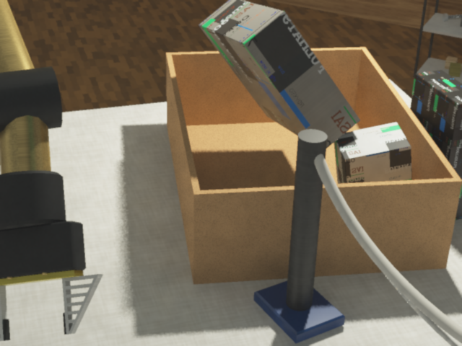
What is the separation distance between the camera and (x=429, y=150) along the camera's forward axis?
1051mm

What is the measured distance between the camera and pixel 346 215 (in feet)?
2.688

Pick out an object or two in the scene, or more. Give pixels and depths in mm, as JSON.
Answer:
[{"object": "box", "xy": [373, 155], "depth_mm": 1015}]

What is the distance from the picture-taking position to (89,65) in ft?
10.839

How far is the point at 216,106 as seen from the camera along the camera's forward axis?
132.3 cm

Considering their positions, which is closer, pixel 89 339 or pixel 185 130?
pixel 89 339

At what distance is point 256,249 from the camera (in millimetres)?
981

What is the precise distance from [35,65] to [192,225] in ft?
8.083

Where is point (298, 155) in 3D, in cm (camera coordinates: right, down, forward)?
(6.5, -1.7, 84.8)

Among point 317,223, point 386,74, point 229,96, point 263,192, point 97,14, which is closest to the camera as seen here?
point 317,223

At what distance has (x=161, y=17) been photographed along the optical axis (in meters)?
3.782

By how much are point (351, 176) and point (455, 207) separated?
123mm

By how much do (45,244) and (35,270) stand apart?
2.4 cm

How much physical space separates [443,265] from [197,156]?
0.394m

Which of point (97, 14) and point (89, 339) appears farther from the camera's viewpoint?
point (97, 14)

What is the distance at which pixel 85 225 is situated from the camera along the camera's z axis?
109.3 cm

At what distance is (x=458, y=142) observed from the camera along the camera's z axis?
1062 millimetres

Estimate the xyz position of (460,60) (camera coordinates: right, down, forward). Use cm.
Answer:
(90.3, -44.2, 344.5)
